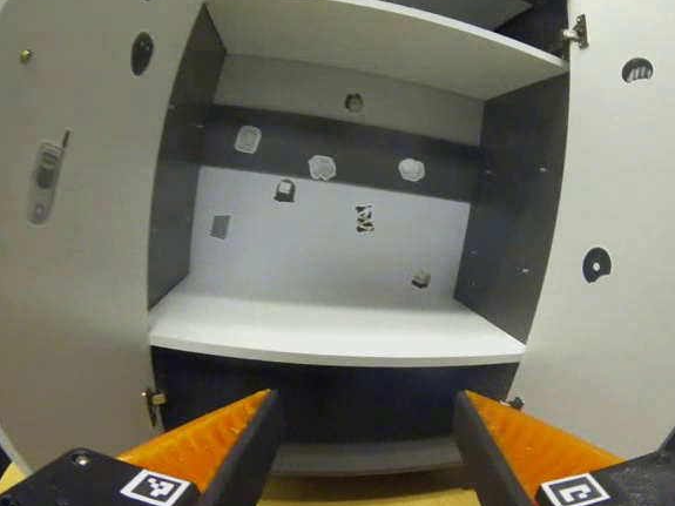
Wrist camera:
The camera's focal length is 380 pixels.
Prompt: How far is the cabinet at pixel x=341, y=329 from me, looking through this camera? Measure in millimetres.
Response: ~471 mm

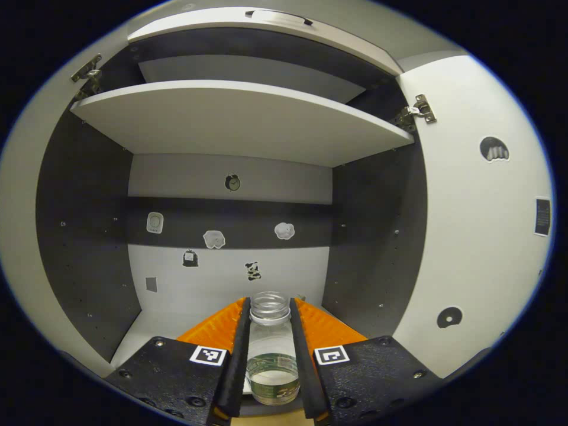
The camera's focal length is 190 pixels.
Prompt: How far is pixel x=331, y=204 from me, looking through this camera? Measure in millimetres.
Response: ~452 mm

